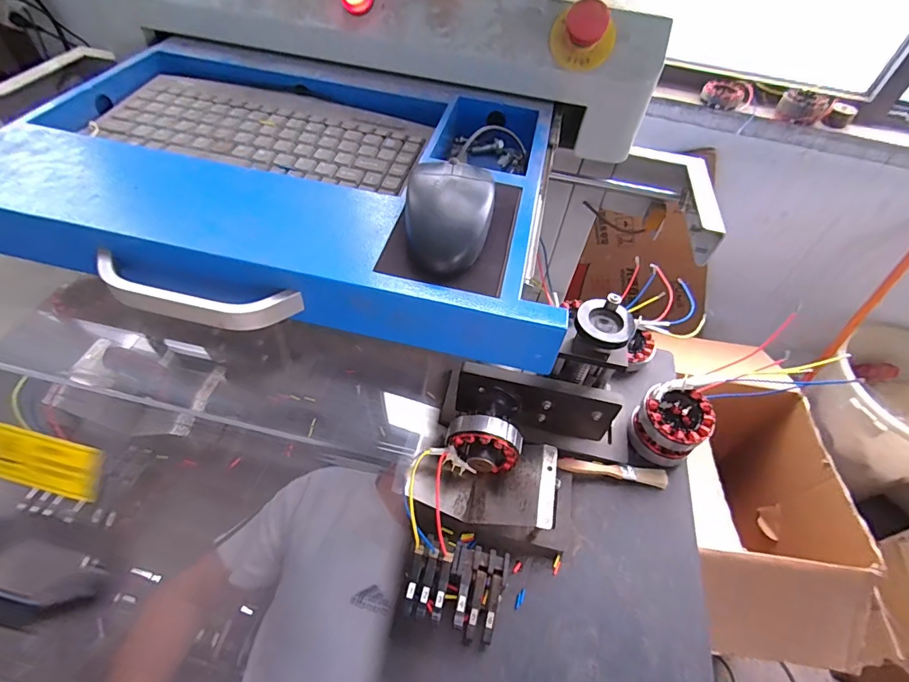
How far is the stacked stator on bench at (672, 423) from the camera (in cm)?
60.7
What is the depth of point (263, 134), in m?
0.410
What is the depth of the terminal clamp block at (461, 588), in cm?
49.1
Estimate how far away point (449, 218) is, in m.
0.284
